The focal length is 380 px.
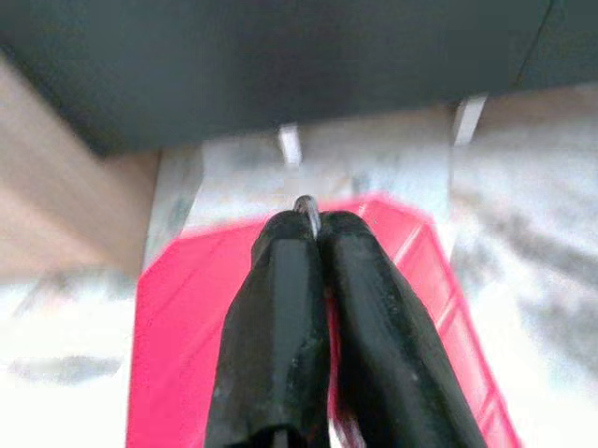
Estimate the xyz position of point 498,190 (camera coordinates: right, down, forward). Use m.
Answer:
(0.435, -0.061, 0.815)

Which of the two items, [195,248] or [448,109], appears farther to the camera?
[448,109]

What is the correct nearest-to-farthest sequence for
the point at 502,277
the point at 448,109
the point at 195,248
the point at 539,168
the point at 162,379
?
the point at 162,379
the point at 195,248
the point at 502,277
the point at 539,168
the point at 448,109

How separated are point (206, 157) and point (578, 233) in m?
0.848

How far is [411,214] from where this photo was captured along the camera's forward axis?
31.9 centimetres

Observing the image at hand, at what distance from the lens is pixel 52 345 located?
0.784m

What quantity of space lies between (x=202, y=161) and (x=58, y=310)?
1.551 feet

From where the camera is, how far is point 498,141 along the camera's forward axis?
2.866 ft

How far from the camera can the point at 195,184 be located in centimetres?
94.3

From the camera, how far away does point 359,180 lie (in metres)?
0.873

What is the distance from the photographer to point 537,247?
73.9cm

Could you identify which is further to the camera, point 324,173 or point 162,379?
point 324,173

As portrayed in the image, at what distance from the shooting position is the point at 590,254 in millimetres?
715

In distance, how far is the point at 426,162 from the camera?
0.873 m

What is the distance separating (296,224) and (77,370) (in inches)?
33.73

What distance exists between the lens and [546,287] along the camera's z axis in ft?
2.286

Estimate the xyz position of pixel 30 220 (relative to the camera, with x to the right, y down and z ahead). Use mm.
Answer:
(-426, 3, 600)

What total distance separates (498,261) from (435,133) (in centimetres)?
34.1

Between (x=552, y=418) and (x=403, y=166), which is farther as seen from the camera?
(x=403, y=166)

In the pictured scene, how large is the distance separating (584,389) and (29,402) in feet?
3.262

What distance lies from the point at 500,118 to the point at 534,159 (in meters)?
0.134

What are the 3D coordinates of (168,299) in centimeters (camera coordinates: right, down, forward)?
(-10.4, 6.5, 30.5)

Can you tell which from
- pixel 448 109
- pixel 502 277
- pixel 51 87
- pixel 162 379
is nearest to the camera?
pixel 162 379
